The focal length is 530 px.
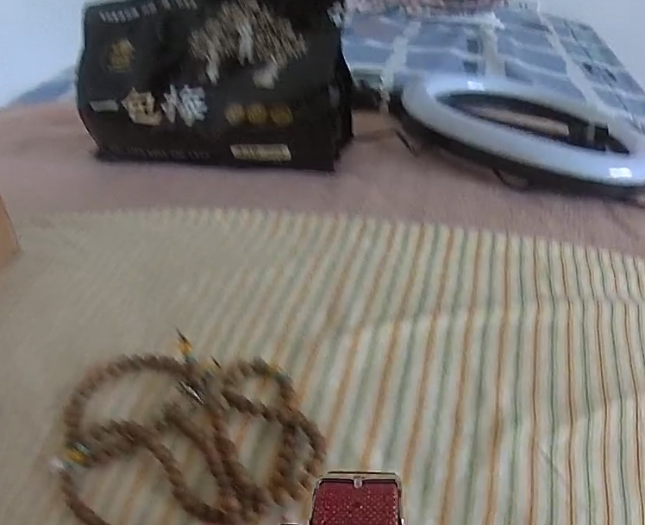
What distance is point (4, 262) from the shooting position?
340 mm

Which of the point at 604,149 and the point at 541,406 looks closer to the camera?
the point at 541,406

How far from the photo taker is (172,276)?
1.024 feet

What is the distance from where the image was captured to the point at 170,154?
17.25 inches

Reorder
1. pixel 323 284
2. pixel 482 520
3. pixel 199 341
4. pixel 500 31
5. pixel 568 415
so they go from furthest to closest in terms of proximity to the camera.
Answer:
1. pixel 500 31
2. pixel 323 284
3. pixel 199 341
4. pixel 568 415
5. pixel 482 520

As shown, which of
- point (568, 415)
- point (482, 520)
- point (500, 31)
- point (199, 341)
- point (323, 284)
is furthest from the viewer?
point (500, 31)

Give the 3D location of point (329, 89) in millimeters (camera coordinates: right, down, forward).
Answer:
(4, -129, 379)

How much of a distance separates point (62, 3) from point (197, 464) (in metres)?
0.962

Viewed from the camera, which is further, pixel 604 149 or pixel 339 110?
pixel 604 149

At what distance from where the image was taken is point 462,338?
10.47 inches

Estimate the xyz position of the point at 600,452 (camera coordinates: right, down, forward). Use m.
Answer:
(0.129, 0.081, 0.209)

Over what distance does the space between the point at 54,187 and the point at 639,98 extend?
2.701 ft

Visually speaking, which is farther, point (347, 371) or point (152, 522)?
point (347, 371)

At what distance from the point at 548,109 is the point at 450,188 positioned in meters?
0.246

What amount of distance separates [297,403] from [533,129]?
0.393 meters

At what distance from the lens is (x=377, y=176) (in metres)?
0.412

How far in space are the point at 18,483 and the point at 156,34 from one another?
0.353 metres

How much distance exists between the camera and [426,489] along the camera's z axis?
19.9cm

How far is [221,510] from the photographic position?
19.0cm

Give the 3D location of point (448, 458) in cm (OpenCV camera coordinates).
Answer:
(5.4, 8.2, 21.0)

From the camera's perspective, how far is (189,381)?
0.242m

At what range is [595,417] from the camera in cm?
22.2

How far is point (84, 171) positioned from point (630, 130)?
52.9 cm
